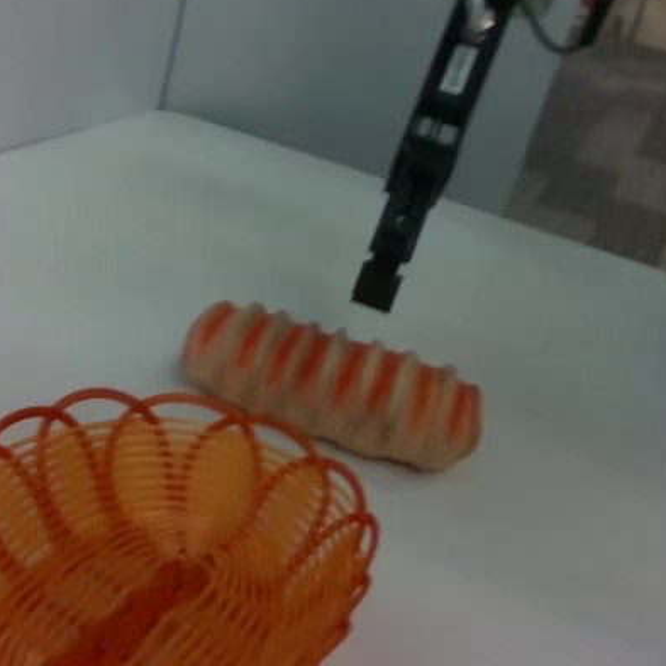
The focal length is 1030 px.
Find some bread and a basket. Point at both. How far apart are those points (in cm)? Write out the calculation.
Bread: at (338, 380), depth ≈ 44.5 cm
Basket: at (121, 548), depth ≈ 34.2 cm
Gap across the image ≈ 9.2 cm
Depth gap = 44.5 − 34.2 = 10.3 cm
Straight-line distance = √(gap across the image² + depth gap²) = √(9.2² + 10.3²) = 13.8 cm
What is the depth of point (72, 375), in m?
0.46
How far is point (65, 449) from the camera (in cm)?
34.6
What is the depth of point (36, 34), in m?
0.69
